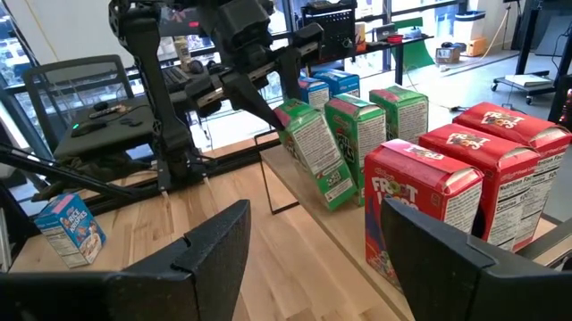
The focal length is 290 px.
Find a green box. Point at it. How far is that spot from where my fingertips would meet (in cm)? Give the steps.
Where the fingertips would meet: at (320, 210), depth ≈ 10.9 cm
Green box: at (307, 137), depth ≈ 29.9 cm
Ahead = object depth − fingertip depth = 29.9 − 10.9 = 19.0 cm
Right of the fingertips ≈ 0.5 cm
Down from the fingertips ≈ -4.3 cm
Distance = √(ahead² + right² + down²) = √(19.0² + 0.5² + (-4.3)²) = 19.5 cm
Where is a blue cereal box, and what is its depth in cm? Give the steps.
Position in the image: (66, 223)
Edge pixels: (51, 202), (94, 259)
Size in the image = √((94 − 51)² + (259 − 202)²) = 71 px
Physical size ≈ 13.4 cm
Distance from the camera = focal length × physical size / size in the image = 290 × 13.4 / 71 = 54.7 cm
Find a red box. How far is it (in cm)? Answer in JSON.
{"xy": [503, 123], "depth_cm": 23.7}
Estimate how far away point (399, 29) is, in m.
2.902
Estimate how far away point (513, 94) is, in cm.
300.1
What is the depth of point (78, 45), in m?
2.651
